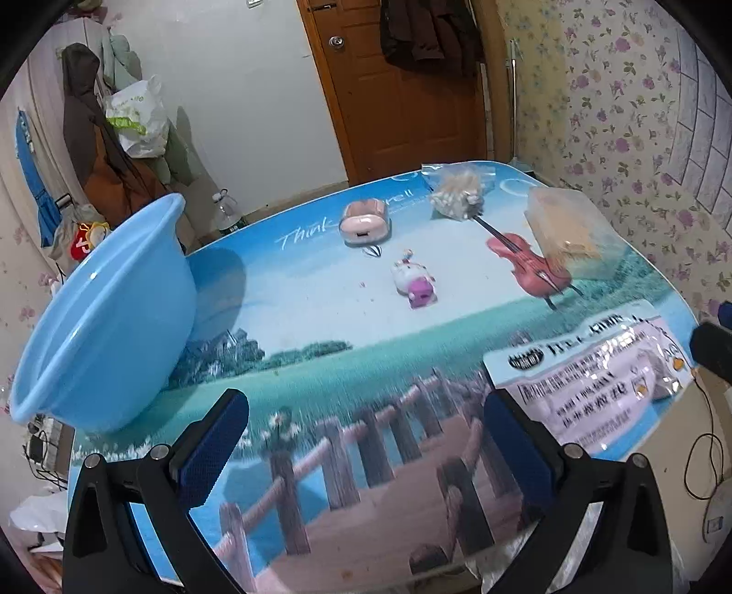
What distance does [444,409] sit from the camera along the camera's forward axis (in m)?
0.129

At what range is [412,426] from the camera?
4.99 inches

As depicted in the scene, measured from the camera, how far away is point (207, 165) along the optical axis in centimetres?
124.2

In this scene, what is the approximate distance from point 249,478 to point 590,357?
0.630 ft

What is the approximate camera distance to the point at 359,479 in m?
0.113

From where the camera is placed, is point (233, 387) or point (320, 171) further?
point (320, 171)

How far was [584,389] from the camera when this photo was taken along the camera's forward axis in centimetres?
10.3

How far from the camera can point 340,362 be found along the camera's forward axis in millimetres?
162

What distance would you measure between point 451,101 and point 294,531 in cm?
179.6

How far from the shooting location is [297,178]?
1.454 metres

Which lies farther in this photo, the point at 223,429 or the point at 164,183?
the point at 164,183

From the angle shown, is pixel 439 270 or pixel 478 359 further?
pixel 439 270

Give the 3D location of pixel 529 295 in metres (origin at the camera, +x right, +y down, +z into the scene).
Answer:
(0.108, -0.009, 0.164)

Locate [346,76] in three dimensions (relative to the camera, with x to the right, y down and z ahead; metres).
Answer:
(-0.096, -1.186, 1.071)

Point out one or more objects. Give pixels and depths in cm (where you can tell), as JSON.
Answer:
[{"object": "pink case", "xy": [364, 222], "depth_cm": 22.0}, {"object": "table", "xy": [320, 320], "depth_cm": 18.8}, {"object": "light blue basin", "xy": [105, 315]}, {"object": "small pink-white toy", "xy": [414, 283], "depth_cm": 17.0}, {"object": "clear plastic box", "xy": [567, 233]}]

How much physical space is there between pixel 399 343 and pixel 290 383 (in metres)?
0.069

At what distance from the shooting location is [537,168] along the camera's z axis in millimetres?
1196

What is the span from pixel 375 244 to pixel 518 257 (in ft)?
0.387
